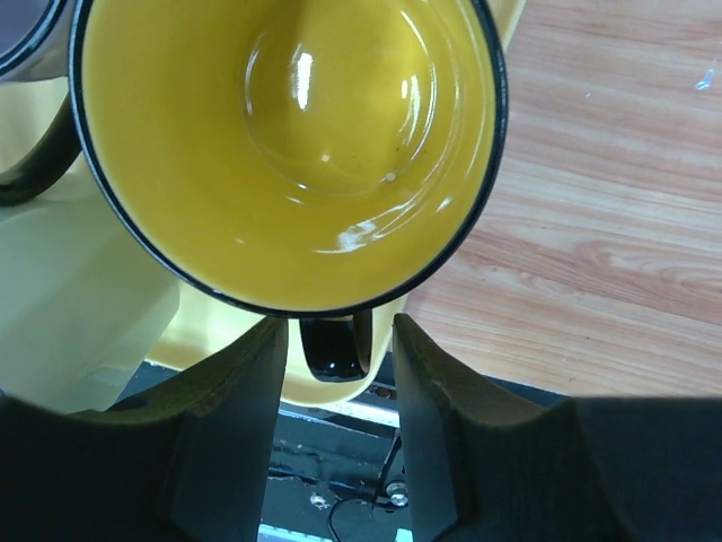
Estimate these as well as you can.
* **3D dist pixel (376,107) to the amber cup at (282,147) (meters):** 0.03
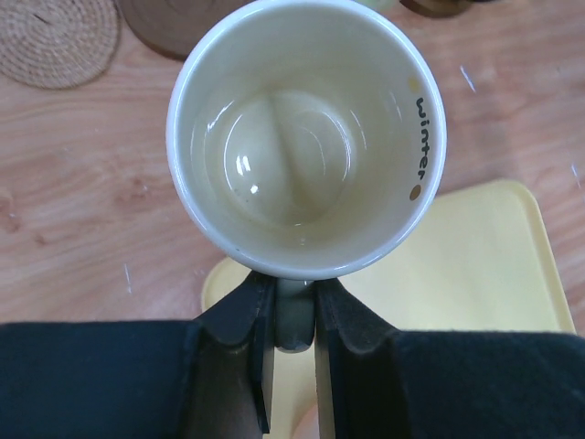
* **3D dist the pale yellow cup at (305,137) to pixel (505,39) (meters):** 0.32
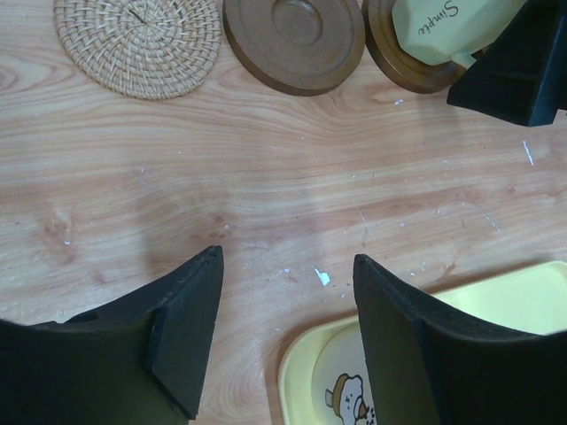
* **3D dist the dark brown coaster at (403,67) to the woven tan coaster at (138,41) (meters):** 0.20
